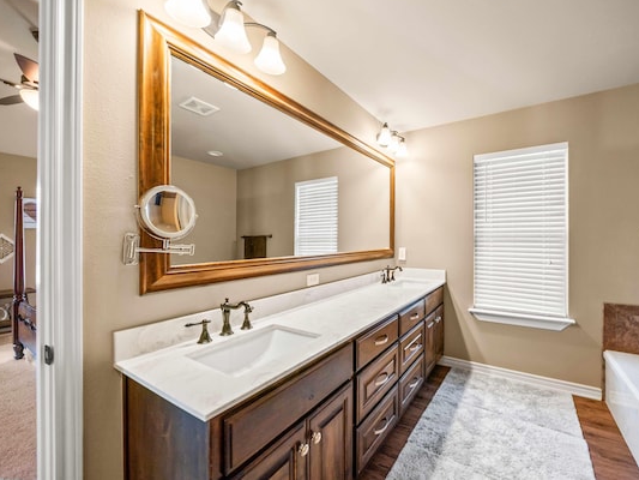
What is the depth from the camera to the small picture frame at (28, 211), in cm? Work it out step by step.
Opposite edges: (29, 197), (29, 228)
True size parallel to the image plane ≈ 38.0 cm
Apparent size = 228 - 197 = 31 px
Focal length ≈ 280 px
Distance = focal length · true size / apparent size = 280 · 38.0 / 31 = 343.2 cm
